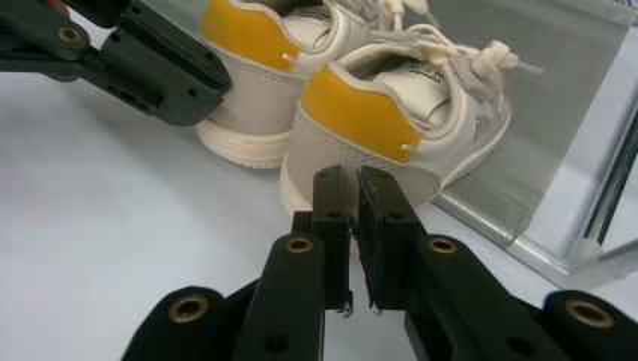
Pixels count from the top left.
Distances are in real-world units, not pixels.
<question>How far is pixel 38,78 to pixel 581,342?</question>
<answer>The distance separating pixel 38,78 and pixel 581,342 is roughly 0.293 meters.</answer>
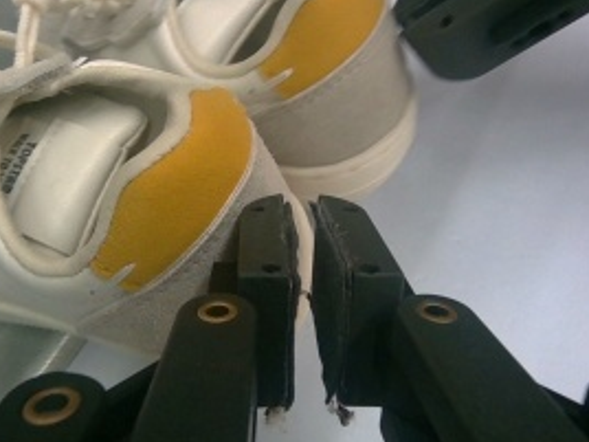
<question>How far is pixel 478,425 to pixel 561,69?</question>
<answer>The distance separating pixel 478,425 and pixel 561,69 is roughly 0.203 meters.</answer>
